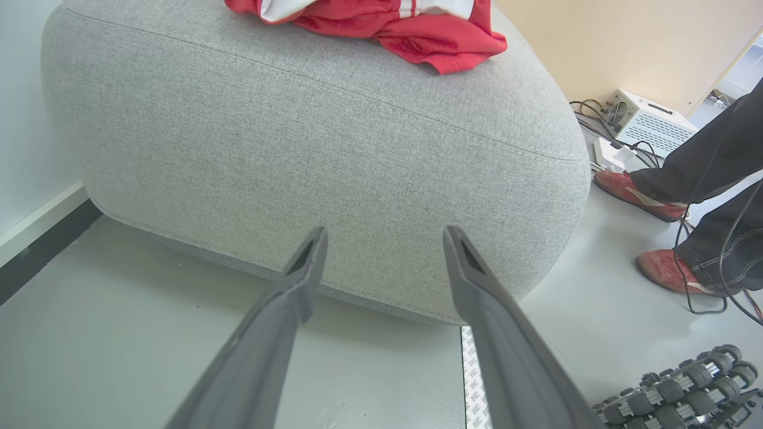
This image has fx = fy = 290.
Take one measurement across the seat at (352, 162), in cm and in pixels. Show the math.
Real size ≈ 48.7 cm
Edges: (71, 155), (589, 169)
Apparent size = sqrt((589 - 71)^2 + (169 - 155)^2) = 518 px
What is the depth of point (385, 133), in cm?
23.0
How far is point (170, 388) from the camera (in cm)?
30.7
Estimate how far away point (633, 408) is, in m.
0.305
